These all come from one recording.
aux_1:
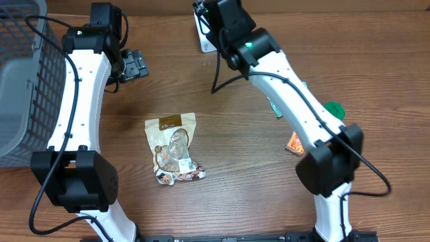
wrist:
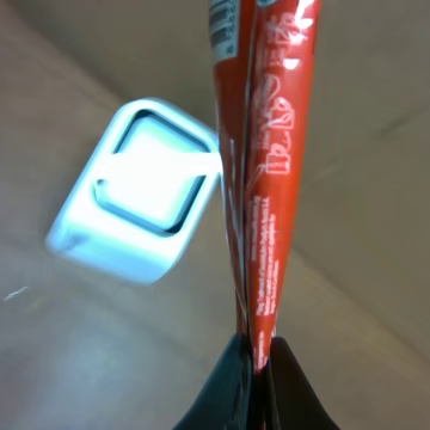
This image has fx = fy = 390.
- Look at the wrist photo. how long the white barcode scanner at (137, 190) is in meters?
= 0.146
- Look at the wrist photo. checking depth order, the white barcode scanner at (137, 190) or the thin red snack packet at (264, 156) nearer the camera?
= thin red snack packet
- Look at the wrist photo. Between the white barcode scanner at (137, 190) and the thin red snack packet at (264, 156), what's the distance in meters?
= 0.228
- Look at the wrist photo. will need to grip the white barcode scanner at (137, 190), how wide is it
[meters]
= 0.092
